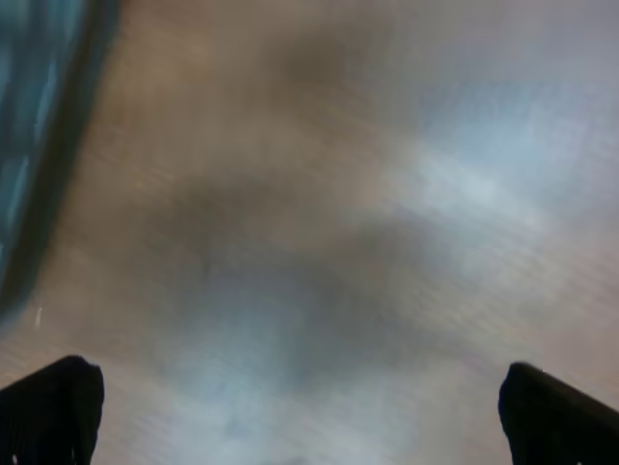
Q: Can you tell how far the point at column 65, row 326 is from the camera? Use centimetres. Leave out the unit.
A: 21.7
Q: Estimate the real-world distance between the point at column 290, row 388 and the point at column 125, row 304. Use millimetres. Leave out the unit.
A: 94
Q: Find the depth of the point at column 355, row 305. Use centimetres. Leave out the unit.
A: 19.6
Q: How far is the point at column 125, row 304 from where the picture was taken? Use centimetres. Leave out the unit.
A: 21.0
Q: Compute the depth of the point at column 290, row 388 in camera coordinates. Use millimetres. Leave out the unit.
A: 207
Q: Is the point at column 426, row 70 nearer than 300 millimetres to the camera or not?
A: yes
